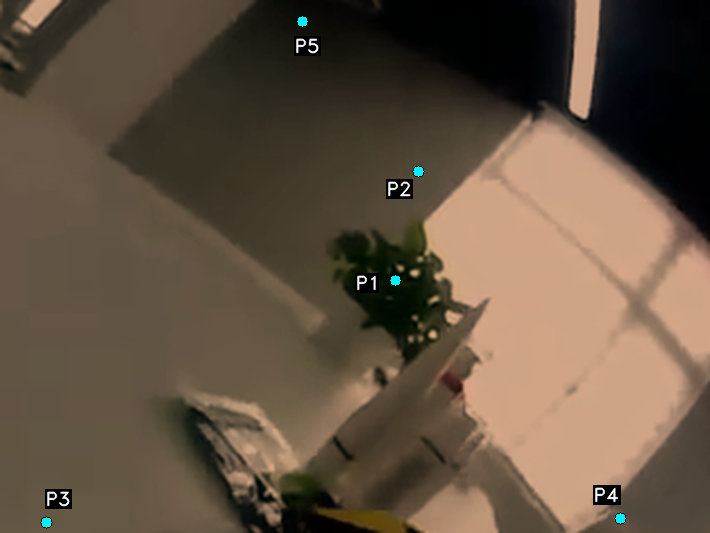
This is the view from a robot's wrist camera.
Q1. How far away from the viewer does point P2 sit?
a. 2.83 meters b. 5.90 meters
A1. a.

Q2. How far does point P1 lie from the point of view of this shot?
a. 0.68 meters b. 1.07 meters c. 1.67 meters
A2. b.

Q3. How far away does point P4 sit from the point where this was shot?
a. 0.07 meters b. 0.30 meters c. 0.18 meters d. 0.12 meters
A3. c.

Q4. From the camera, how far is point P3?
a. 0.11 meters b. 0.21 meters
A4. a.

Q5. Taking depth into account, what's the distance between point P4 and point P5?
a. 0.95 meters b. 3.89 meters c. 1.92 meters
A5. b.

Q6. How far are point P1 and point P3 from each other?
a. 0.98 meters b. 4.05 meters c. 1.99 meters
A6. a.

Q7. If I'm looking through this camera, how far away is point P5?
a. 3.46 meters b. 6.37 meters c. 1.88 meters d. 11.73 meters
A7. a.

